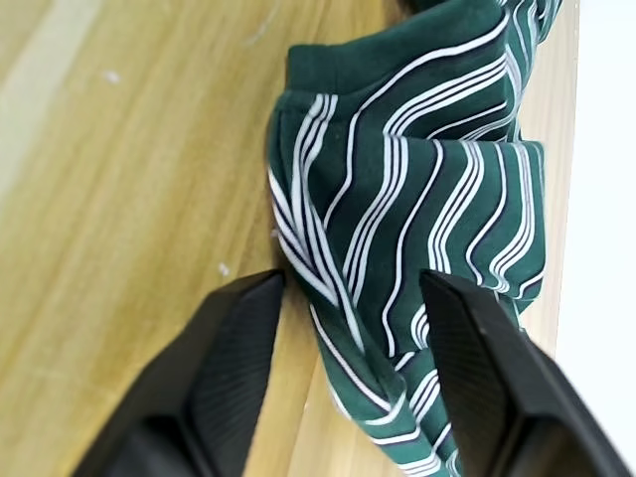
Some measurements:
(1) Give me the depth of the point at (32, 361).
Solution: 3.0 inches.
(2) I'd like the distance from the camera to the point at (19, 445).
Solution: 2.9 inches.
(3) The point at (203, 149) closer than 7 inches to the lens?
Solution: Yes.
